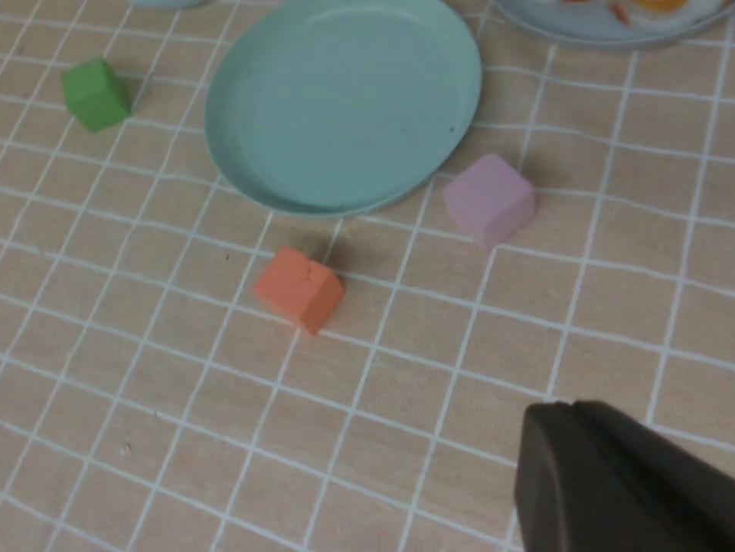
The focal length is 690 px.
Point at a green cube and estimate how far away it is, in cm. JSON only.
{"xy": [96, 93], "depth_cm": 50.2}
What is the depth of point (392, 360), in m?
0.397
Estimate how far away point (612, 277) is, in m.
0.379
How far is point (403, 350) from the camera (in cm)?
39.8
